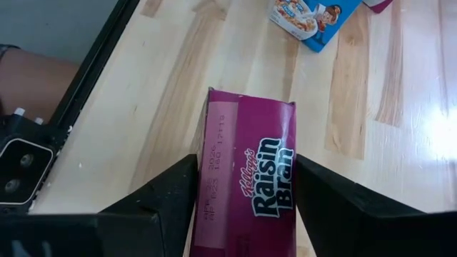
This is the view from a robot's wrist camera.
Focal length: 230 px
- The small blue cardboard cereal box at [311, 18]: how far in front of the fingers, along the direction the hand points?
Options: 508 mm | 289 mm | 891 mm | 165 mm
- 165 mm
- How should the jaws travel relative to themselves to get to the pink Raisin Bran box at [245, 214]?
- 4 mm to the left, then 3 mm down, then 29 mm back
- The gripper must shift which way to line up with the small blue cardboard cereal box at [311, 18], left or right?
Options: right | left
- right
